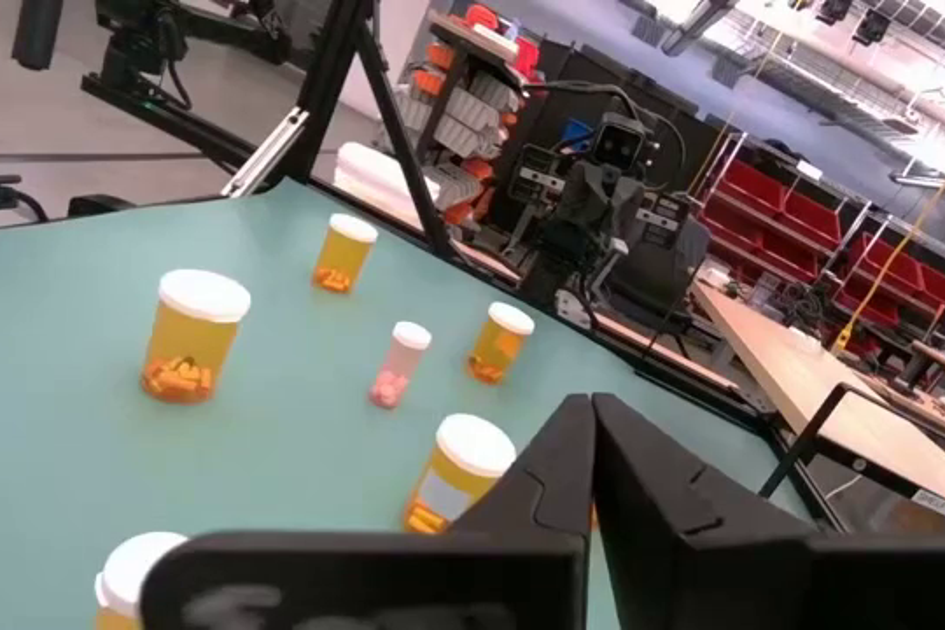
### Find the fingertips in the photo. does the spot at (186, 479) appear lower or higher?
Lower.

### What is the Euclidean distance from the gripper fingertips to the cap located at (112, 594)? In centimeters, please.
16.4 cm.

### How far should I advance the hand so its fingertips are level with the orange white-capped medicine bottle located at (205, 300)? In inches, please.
7.5 in.

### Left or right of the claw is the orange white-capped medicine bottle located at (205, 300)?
Left.

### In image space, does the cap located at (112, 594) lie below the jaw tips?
Yes.

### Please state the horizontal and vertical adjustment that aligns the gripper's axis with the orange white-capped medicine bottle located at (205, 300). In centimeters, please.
18.8 cm left, 4.2 cm down.

